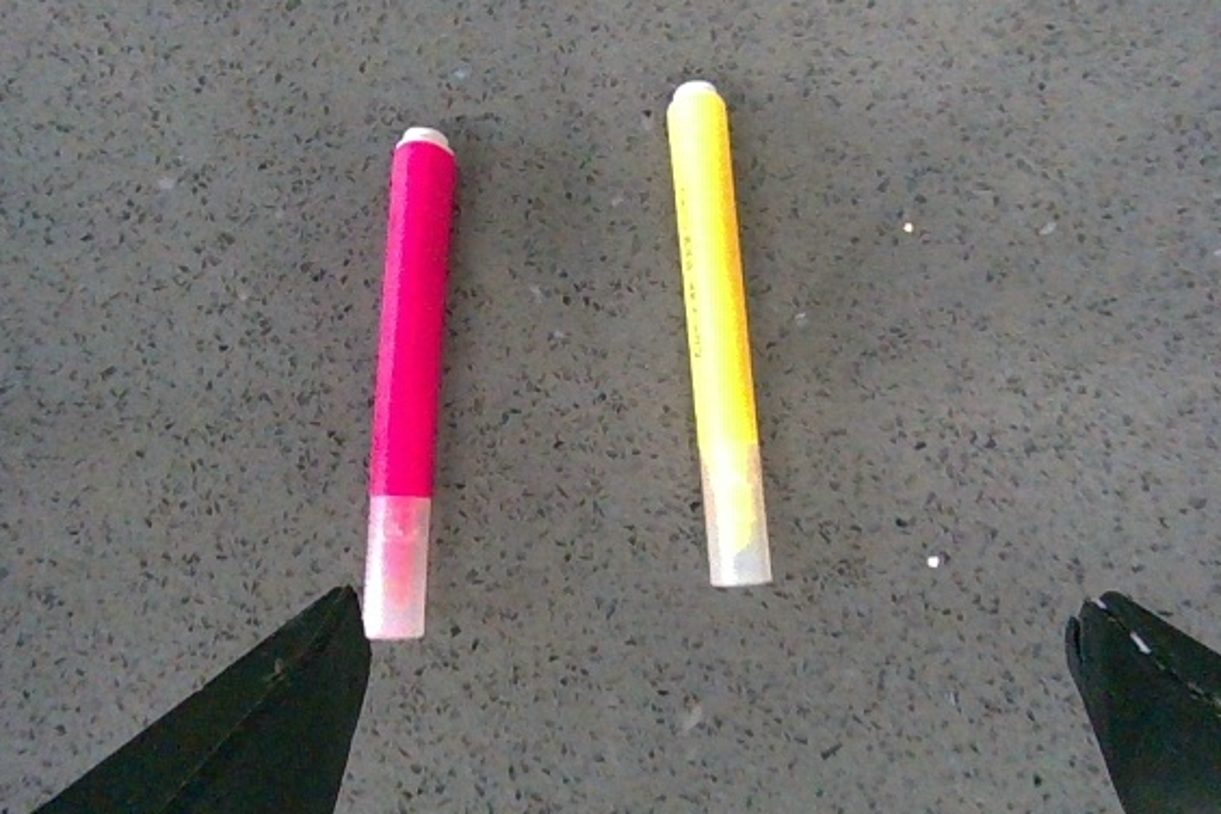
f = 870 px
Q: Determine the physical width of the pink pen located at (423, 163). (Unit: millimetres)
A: 15 millimetres
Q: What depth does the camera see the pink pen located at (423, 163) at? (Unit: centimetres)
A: 21.9 centimetres
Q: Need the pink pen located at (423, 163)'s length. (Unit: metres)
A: 0.128 metres
